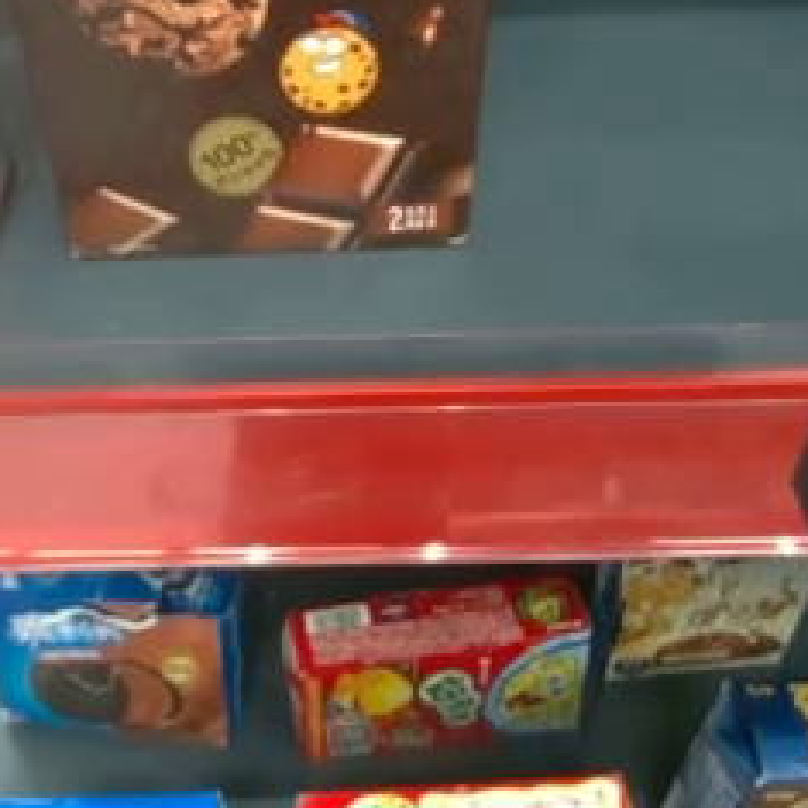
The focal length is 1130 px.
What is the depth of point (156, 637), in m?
0.526
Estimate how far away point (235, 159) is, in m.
0.222
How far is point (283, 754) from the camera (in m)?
0.559
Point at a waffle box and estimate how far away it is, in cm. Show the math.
Position in the image: (252, 8)
Edges: (32, 67), (483, 67)
Span in pixels = 483 - 32 = 451 px
True span ≈ 8.4 cm
Depth = focal length * true span / span in pixels = 1130 * 8.4 / 451 = 21.0 cm
